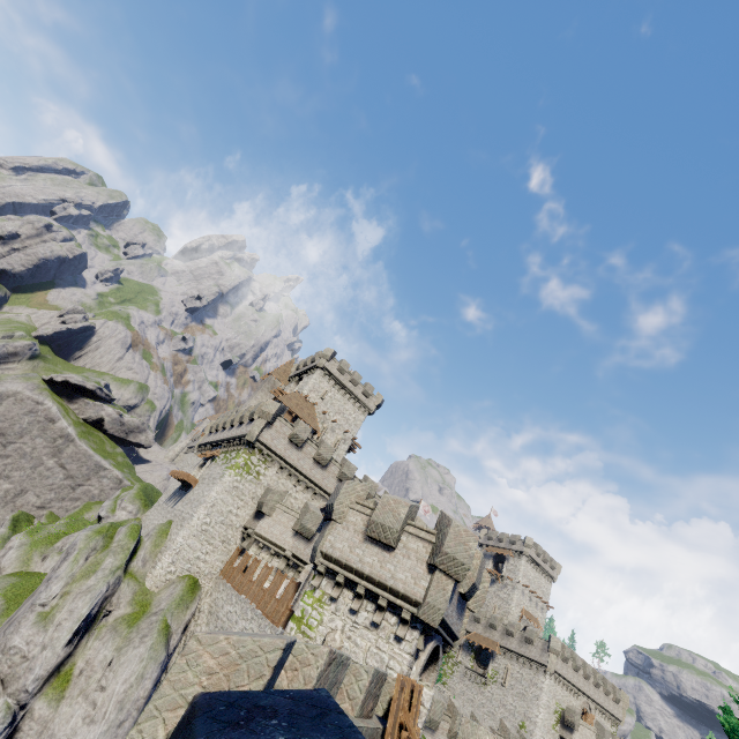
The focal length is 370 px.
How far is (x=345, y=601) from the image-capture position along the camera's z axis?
14.7 metres

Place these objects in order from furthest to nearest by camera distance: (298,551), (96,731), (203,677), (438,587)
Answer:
(298,551), (96,731), (438,587), (203,677)

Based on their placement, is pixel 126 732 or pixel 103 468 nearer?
pixel 126 732

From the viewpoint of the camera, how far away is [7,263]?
7656cm

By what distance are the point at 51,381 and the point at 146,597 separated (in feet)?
163

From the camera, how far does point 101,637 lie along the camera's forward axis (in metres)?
21.3

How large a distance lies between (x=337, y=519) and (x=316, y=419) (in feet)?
100

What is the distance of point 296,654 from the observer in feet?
24.2

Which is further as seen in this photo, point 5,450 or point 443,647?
point 5,450

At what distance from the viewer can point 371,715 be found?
9578mm

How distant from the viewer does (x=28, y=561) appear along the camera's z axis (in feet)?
99.9

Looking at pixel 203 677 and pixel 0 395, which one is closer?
pixel 203 677

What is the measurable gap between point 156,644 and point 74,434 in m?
45.2

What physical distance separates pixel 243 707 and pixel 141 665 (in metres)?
24.0

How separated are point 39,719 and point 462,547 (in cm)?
2184

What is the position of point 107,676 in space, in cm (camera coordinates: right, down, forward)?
(-1384, 1622, 1955)

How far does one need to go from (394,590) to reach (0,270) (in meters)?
103

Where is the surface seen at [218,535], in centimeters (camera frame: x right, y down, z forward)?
(-1140, 1254, 2795)

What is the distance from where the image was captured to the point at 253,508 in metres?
29.8

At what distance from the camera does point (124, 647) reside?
68.5 feet

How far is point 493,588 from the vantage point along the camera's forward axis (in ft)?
219

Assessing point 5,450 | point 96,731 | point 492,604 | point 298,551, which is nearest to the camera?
point 96,731

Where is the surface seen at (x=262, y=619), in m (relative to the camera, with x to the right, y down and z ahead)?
(-5.71, 13.36, 19.75)
